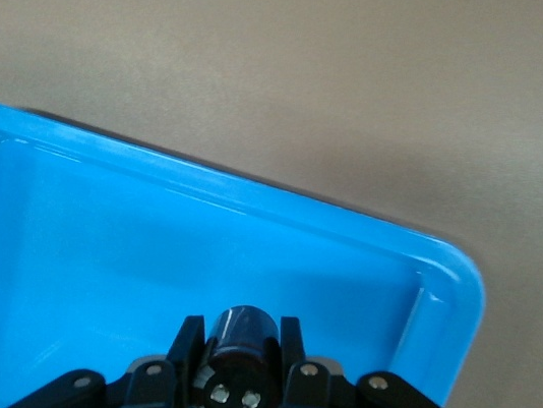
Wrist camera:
At what distance from the camera does the point at column 403, row 2 appear? [mm] Digits only. Answer: 218
Estimate the camera's range to the point at column 313, row 107. [mm] Digits only. Answer: 230
What's the camera's distance to the point at column 155, row 200? [mm] Digits only. Answer: 247
What's the range from the camera to the point at column 249, row 72? [mm] Digits only. Answer: 231
Depth to the point at column 386, row 58, please. [mm] Digits only. Answer: 223
Next, the distance between the point at column 249, row 72 and the point at column 313, row 107. [mm] Digits only. Answer: 43
Can you tell how far the point at column 86, row 11 is from the camera? [mm] Digits only. Answer: 233
